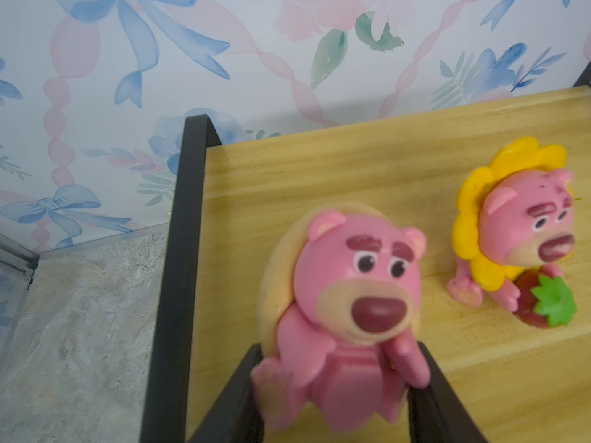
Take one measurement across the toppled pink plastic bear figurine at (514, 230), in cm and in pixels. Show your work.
Actual span ≈ 6.2 cm
Endpoints: (503, 307), (529, 137)
Apparent span = √((529 - 503)² + (307 - 137)²) = 172 px
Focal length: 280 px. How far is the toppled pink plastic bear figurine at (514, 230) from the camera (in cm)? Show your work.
Distance = focal length · actual span / apparent span = 280 · 6.2 / 172 = 10.1 cm
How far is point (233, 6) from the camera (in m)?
0.35
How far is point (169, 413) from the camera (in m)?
0.09
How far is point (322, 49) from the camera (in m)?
0.41
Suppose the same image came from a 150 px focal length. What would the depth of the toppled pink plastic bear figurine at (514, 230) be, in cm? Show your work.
Distance = focal length · actual span / apparent span = 150 · 6.2 / 172 = 5.4 cm
